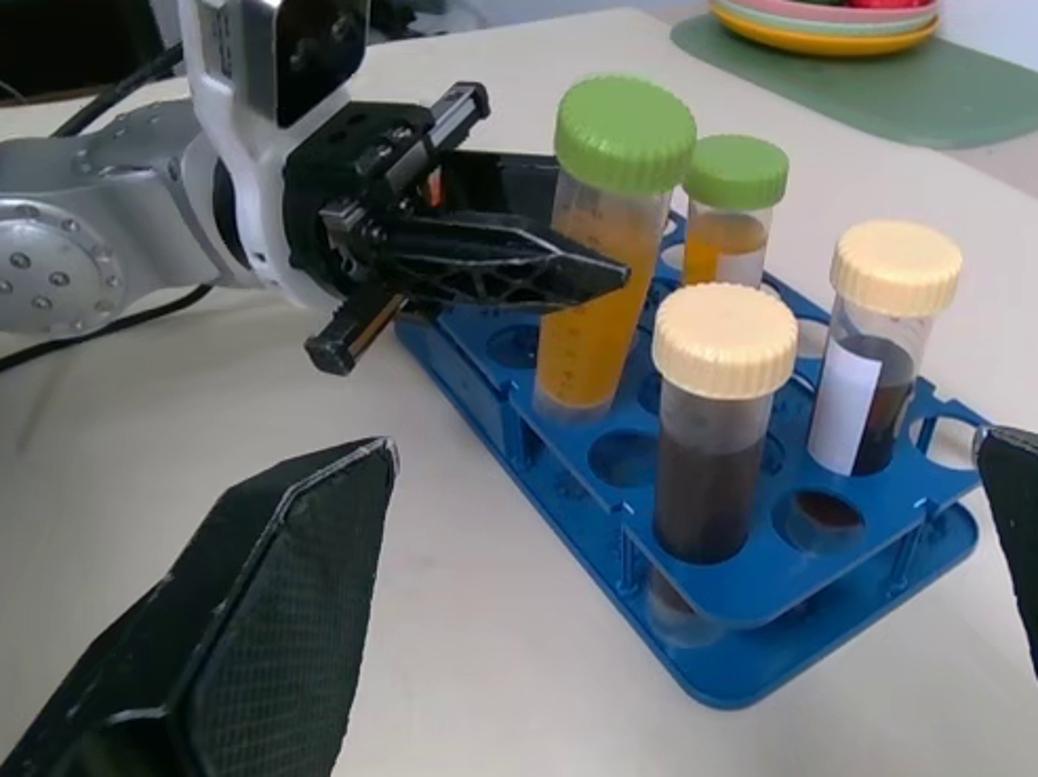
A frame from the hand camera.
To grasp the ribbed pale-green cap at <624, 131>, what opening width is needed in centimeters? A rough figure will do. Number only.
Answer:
4
